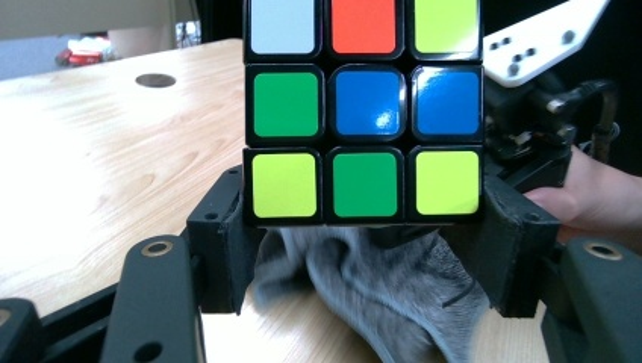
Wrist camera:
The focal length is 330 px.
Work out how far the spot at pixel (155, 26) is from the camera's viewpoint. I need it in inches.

65.0 inches

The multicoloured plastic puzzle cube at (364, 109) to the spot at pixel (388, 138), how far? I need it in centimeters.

0.9 centimeters

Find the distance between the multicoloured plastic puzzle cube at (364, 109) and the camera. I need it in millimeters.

80 millimeters

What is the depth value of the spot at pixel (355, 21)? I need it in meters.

0.078 meters

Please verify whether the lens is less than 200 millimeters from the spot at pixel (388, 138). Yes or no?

yes

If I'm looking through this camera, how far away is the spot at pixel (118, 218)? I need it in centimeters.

24.1 centimeters

